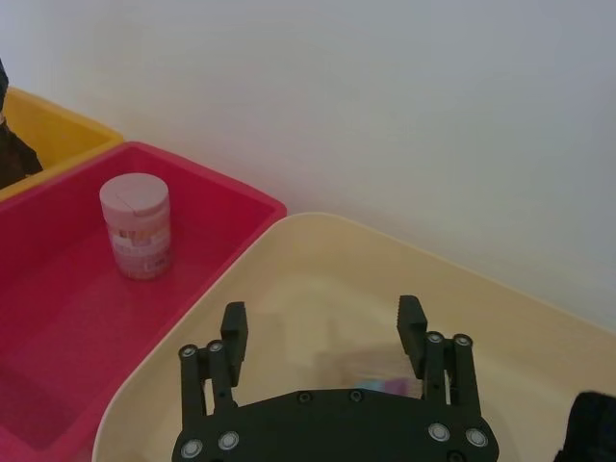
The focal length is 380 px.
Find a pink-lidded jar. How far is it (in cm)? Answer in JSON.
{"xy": [133, 197], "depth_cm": 28.5}
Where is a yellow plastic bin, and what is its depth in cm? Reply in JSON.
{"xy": [64, 139], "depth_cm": 39.4}
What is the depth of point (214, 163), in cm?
43.4
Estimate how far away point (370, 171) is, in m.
0.355
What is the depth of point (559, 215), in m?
0.297
